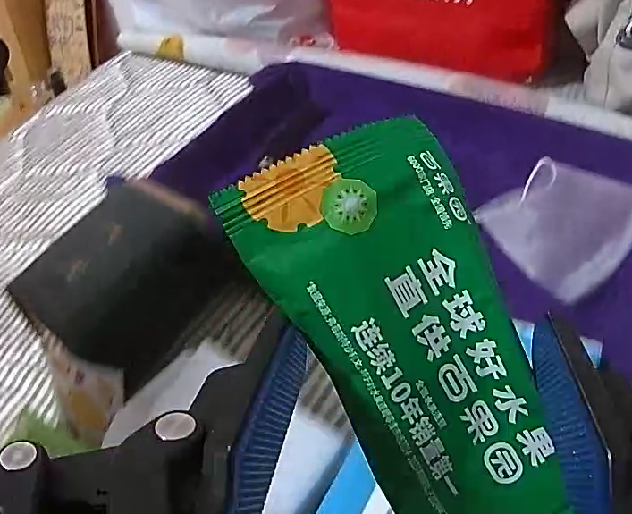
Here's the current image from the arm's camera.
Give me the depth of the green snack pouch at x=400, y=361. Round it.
11 cm
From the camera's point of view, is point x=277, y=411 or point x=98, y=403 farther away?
point x=98, y=403
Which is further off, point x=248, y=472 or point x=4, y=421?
point x=4, y=421
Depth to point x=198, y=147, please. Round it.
42 cm
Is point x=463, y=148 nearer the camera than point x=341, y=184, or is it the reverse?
point x=341, y=184
